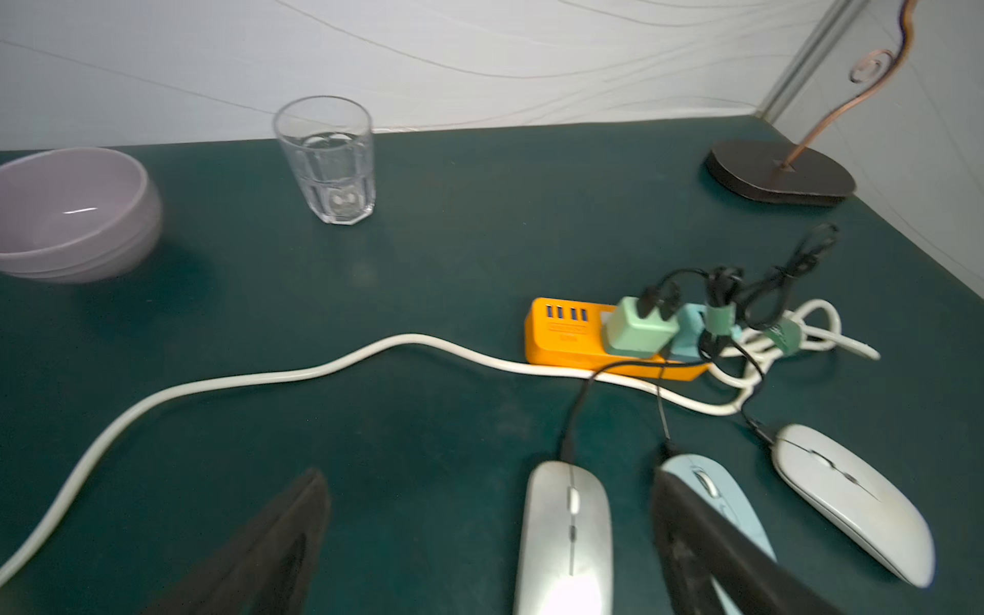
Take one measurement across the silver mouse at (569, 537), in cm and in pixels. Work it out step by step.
True span ≈ 6.0 cm
Opposite edges: (520, 537), (612, 537)
Span in pixels = 612 − 520 = 92 px
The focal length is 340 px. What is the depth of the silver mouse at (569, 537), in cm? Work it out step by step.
Depth = focal length × true span ÷ span in pixels = 340 × 6.0 ÷ 92 = 22.2 cm
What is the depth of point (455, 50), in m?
0.400
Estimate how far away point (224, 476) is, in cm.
22.9
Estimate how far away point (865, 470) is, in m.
0.260
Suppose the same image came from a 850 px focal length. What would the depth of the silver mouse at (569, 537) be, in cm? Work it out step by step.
Depth = focal length × true span ÷ span in pixels = 850 × 6.0 ÷ 92 = 55.4 cm
